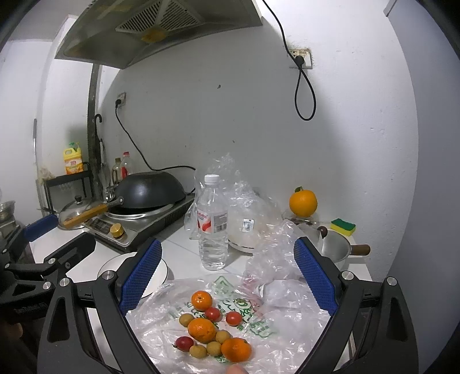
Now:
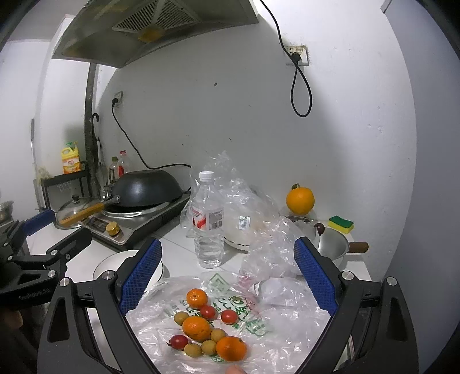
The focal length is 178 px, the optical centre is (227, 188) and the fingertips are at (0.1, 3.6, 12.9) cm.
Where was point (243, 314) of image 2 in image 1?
[247, 316]
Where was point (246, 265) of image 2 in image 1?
[250, 267]
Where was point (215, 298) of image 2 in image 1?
[219, 300]
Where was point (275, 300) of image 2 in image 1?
[279, 302]
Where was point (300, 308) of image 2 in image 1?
[303, 310]
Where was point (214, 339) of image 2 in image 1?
[219, 340]
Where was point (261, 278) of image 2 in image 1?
[265, 281]
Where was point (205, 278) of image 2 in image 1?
[210, 281]
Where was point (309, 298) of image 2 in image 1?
[312, 300]
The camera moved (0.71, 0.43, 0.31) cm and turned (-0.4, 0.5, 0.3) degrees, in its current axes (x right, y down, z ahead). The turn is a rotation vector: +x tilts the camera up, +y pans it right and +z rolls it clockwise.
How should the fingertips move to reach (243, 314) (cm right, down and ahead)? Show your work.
In image 1: (247, 316)
Lens distortion: too large to triangulate
Depth by eye ≈ 25.9 cm
Right of the camera ≈ 3.0 cm
Down from the camera ≈ 22.7 cm
Offset = (right, down, depth) − fingertips = (3.0, 22.7, 25.9) − (0.1, 3.6, 12.9) = (2.9, 19.1, 13.0) cm
Between the fingers? no
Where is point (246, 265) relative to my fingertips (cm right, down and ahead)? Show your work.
In image 1: (250, 267)
Lens distortion: small
With the camera's turn undone = (250, 267) rotated by (0.4, -0.5, -0.3) degrees = (249, 265)
Parallax in x = 249 − 246 = 3 px, too small to triangulate
Depth by eye ≈ 32.1 cm
Right of the camera ≈ 3.8 cm
Down from the camera ≈ 15.0 cm
Offset = (right, down, depth) − fingertips = (3.8, 15.0, 32.1) − (0.1, 3.6, 12.9) = (3.7, 11.4, 19.2) cm
Between the fingers? no
